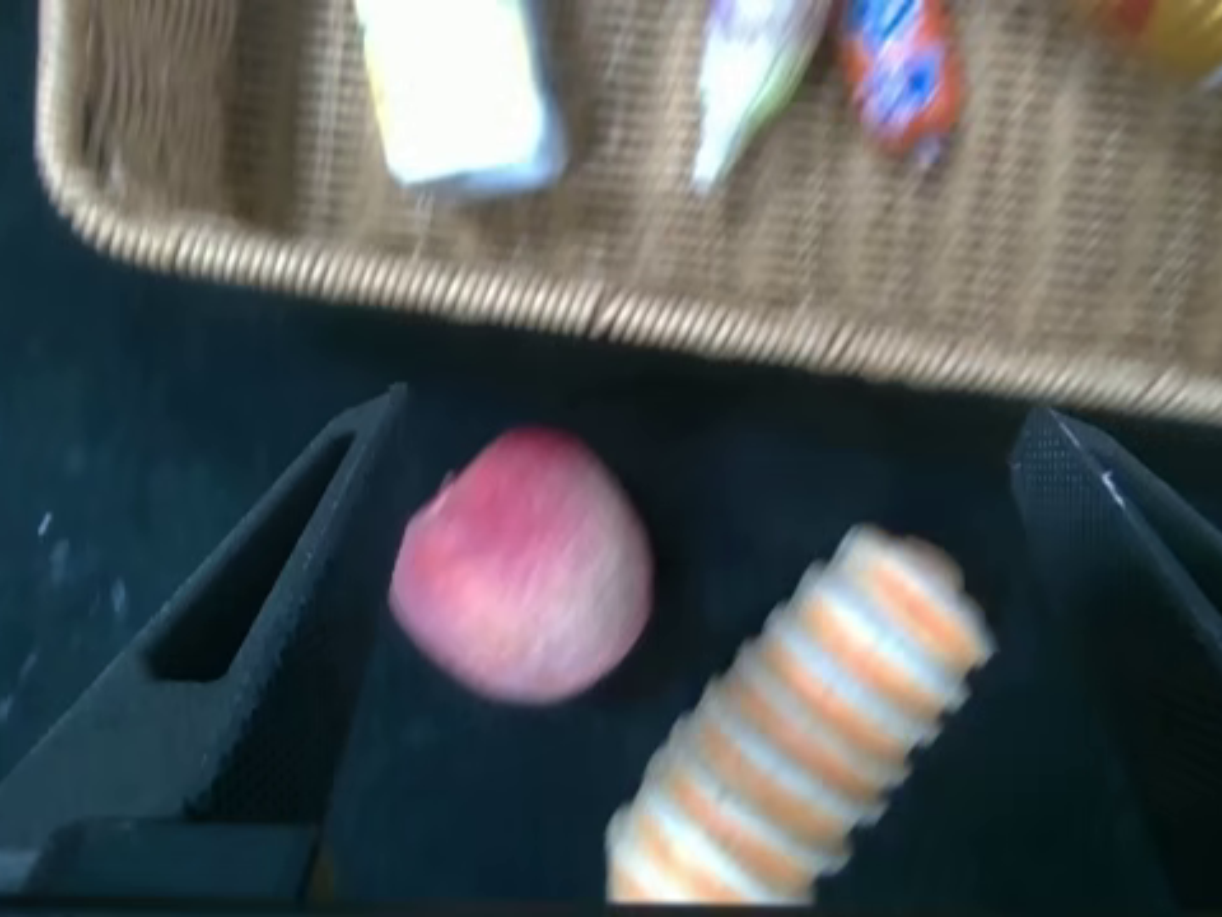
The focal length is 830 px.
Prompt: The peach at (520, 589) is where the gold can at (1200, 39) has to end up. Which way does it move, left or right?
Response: left

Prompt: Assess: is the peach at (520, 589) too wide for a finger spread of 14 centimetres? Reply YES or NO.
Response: NO

